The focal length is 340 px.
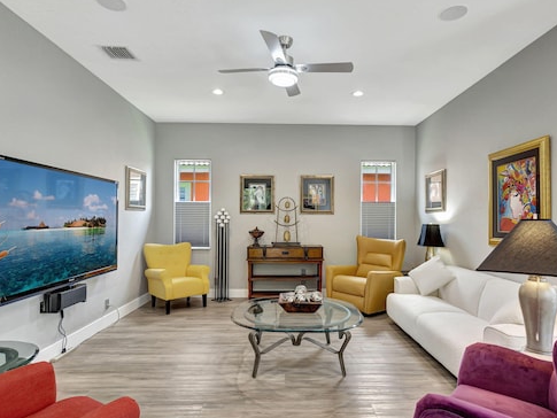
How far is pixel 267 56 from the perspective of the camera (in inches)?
127

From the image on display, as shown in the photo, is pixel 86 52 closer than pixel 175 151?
Yes

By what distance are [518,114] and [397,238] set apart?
9.68 feet

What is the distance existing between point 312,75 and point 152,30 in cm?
161

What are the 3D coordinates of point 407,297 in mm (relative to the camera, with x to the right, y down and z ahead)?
(1517, 1047, 3941)

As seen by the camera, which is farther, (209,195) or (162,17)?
(209,195)

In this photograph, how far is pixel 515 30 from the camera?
8.83 feet

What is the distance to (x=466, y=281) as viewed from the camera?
356 cm

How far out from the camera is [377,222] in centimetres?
573

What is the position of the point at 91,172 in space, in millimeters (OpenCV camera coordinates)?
(-2032, -393, 3827)

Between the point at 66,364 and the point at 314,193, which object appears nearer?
the point at 66,364

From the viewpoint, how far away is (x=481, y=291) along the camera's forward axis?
129 inches

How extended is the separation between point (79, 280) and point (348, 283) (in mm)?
3234

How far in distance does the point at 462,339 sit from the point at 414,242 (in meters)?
3.13

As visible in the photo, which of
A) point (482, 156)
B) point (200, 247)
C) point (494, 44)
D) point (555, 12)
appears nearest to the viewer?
point (555, 12)

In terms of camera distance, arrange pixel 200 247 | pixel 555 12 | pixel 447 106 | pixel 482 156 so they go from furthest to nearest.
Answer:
pixel 200 247, pixel 447 106, pixel 482 156, pixel 555 12

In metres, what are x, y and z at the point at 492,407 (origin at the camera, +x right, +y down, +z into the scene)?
(0.97, 0.90, 1.50)

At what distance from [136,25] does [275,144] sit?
314 centimetres

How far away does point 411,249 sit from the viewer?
5.63 metres

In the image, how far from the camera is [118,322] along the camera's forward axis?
4370 millimetres

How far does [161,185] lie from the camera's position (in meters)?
5.72

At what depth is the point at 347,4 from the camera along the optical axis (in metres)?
2.43

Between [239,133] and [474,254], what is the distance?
153 inches
